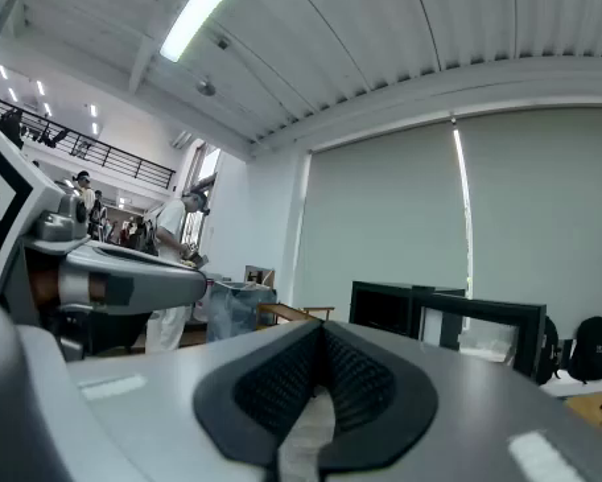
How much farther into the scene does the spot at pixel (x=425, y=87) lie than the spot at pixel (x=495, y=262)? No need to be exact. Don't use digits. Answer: twenty-two centimetres
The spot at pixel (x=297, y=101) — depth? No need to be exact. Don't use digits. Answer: two hundred three centimetres
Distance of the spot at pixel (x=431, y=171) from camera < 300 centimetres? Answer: yes
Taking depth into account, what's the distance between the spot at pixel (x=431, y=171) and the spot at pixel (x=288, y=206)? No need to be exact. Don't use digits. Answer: one hundred fifty-six centimetres
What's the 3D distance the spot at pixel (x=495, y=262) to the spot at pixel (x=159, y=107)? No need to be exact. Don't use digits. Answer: three hundred eighty-eight centimetres
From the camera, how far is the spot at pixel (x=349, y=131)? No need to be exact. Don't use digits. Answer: one hundred ninety-eight centimetres
